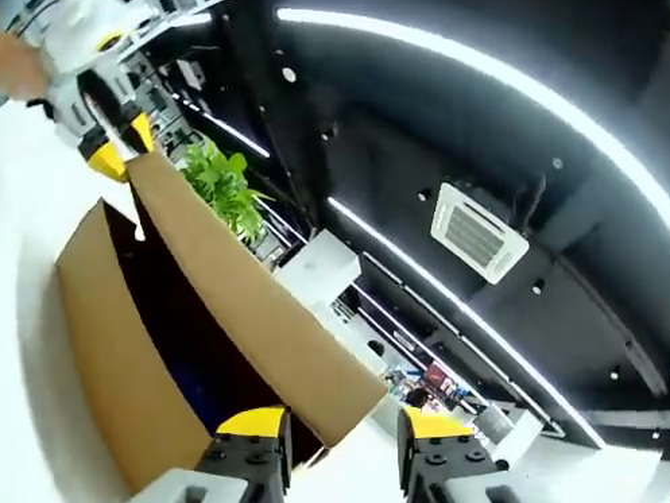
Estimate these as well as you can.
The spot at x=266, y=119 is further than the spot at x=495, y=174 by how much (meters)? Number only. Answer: 2.13
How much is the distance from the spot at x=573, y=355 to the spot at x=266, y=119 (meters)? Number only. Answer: 5.66
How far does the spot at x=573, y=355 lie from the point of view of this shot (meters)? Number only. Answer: 2.47
